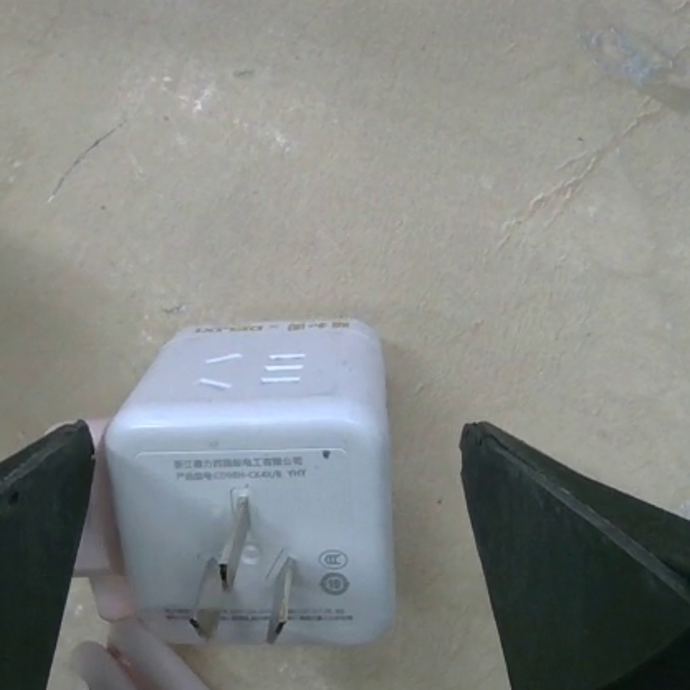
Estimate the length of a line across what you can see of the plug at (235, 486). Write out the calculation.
Physical span ≈ 5.5 cm
Edges: (111, 491), (389, 480)
Span in pixels = √((389 - 111)² + (491 - 480)²) = 278 px
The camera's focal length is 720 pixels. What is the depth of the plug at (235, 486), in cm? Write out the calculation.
Distance from the camera = focal length × physical span / span in pixels = 720 × 5.5 / 278 = 14.2 cm
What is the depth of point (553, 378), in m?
0.200
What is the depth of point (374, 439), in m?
0.135
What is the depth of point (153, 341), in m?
0.217
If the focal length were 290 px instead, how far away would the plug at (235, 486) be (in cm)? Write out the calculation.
Distance from the camera = focal length × physical span / span in pixels = 290 × 5.5 / 278 = 5.7 cm
